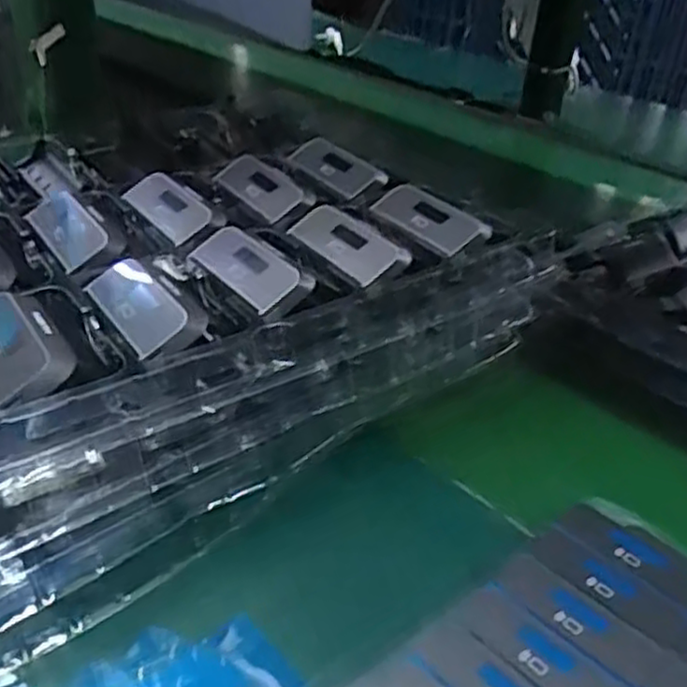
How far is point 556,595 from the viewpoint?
324 mm

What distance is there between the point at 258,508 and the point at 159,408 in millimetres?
95

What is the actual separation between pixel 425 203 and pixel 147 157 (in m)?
0.22

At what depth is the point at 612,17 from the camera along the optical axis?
1442 millimetres

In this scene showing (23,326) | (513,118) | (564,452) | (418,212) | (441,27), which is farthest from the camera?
(441,27)

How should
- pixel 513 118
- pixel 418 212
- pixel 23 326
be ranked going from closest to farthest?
pixel 23 326 < pixel 418 212 < pixel 513 118

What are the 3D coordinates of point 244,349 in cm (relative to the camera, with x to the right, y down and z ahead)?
(-4.5, 0.3, 33.3)

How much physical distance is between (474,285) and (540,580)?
0.512 feet

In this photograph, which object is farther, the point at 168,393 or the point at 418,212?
the point at 418,212

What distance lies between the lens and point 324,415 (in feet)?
1.22

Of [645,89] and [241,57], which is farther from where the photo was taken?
[241,57]

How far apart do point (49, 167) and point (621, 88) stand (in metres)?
1.17

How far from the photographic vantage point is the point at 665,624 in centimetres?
31.6

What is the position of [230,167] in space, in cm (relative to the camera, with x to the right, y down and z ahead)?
(-7.4, -11.6, 48.2)

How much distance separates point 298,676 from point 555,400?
268 millimetres

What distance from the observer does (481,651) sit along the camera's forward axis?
11.87 inches

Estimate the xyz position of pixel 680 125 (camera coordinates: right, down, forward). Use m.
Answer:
(0.594, -0.383, 1.296)

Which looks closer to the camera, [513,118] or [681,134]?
[513,118]

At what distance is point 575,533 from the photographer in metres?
0.35

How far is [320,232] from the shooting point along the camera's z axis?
1.336 feet

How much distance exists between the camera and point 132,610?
1.081 feet

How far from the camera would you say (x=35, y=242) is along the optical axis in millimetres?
395

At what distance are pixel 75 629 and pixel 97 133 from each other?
1.157 ft
